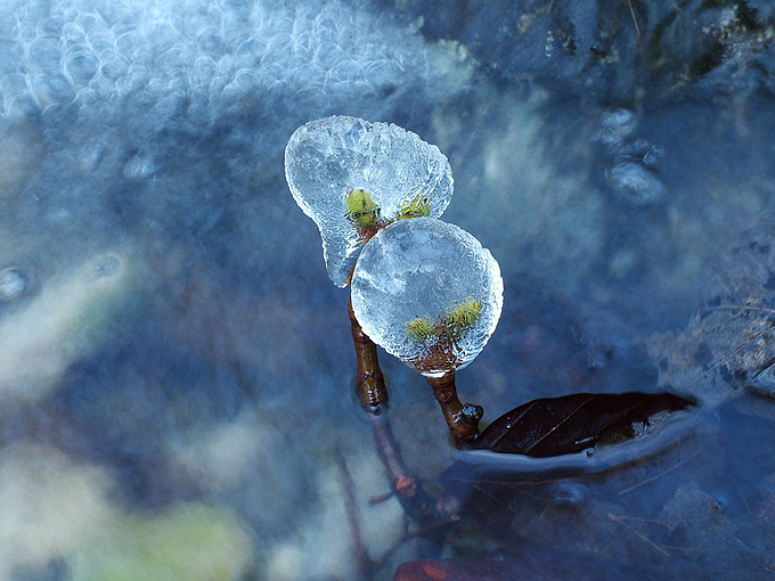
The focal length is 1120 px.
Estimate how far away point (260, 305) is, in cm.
19.6
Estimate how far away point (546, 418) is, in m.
0.181
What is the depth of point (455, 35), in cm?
20.5
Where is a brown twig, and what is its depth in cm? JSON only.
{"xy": [388, 440], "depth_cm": 18.6}
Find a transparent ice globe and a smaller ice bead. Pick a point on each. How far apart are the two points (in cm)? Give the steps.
Transparent ice globe: at (362, 181), depth ≈ 15.8 cm
Smaller ice bead: at (427, 294), depth ≈ 14.6 cm
Offset in the image plane ≈ 1.8 cm
Depth offset = 15.8 − 14.6 = 1.2 cm
Total distance = √(offset in the image plane² + depth offset²) = √(1.8² + 1.2²) = 2.2 cm
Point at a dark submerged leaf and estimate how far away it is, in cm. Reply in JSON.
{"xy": [574, 422], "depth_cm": 18.0}
